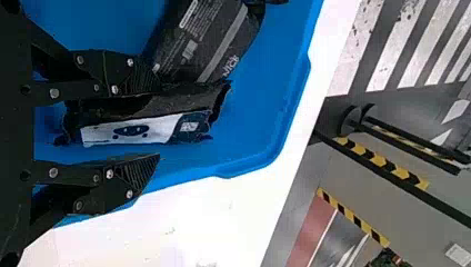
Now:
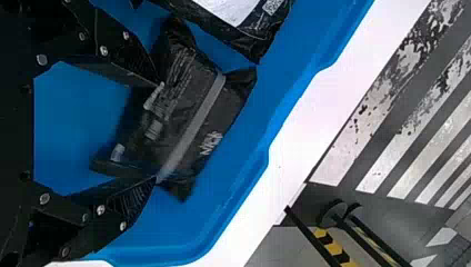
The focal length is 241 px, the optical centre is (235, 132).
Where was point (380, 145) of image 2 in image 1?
[381, 39]
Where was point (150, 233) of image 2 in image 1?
[235, 151]
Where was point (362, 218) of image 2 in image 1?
[378, 116]
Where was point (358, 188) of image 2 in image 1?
[368, 89]
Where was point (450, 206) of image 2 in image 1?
[460, 78]
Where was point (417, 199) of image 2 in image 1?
[426, 82]
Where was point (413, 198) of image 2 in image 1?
[423, 82]
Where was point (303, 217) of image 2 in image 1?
[326, 131]
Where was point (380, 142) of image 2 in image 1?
[381, 36]
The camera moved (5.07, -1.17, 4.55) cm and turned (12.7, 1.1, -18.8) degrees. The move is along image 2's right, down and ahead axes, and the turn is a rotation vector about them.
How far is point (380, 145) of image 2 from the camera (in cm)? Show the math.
Match in image 1: (381, 39)
Lens distortion: small
With the camera's turn undone = (381, 39) rotated by (-12.7, -1.1, 18.8) degrees = (382, 144)
Disparity in x = 382 - 380 = 2 px, too small to triangulate
Estimated depth ≈ 201.8 cm
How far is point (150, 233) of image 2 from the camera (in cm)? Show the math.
Match in image 1: (235, 151)
Lens distortion: small
With the camera's turn undone = (235, 151) rotated by (-12.7, -1.1, 18.8) degrees = (215, 204)
Disparity in x = 215 - 150 = 65 px
Pixels from centre = 215 - 235 = -20 px
Depth = (focal length · move right - pixels from centre · move ahead) / disparity = (241 · 5.07 - (-20) · 4.55) / 65 = (1221.87 - (-91)) / 65 = 1312.87 / 65 = 20.2 cm
